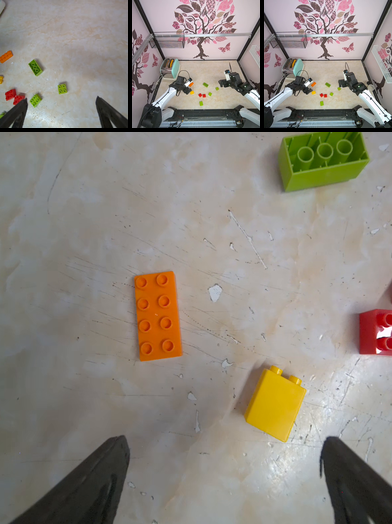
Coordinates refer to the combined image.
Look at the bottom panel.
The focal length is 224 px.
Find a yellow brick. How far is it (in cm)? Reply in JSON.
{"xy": [275, 405], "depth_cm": 16.1}
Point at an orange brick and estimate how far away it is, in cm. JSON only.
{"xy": [158, 315], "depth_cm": 17.3}
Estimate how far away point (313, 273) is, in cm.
18.8
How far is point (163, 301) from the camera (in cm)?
17.4
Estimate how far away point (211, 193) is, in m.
0.197
